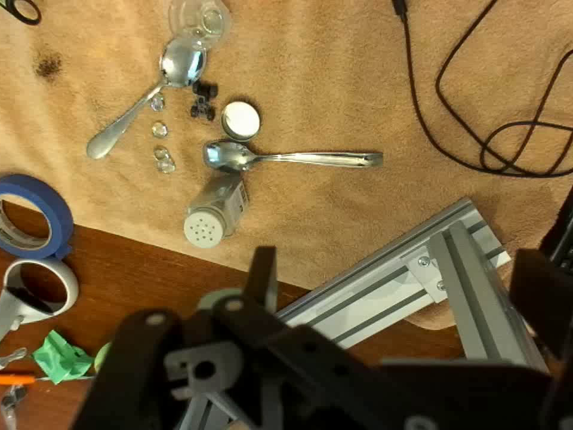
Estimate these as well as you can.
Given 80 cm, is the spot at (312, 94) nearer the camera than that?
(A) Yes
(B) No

A

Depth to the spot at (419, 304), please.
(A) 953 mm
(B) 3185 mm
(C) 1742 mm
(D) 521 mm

D

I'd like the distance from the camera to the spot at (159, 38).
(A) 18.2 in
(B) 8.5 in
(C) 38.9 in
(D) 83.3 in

A

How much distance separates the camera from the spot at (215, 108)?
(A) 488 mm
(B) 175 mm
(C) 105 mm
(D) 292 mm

A

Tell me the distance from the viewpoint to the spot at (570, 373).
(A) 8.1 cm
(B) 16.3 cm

A

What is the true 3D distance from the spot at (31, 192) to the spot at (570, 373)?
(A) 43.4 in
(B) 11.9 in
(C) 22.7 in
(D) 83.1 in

C

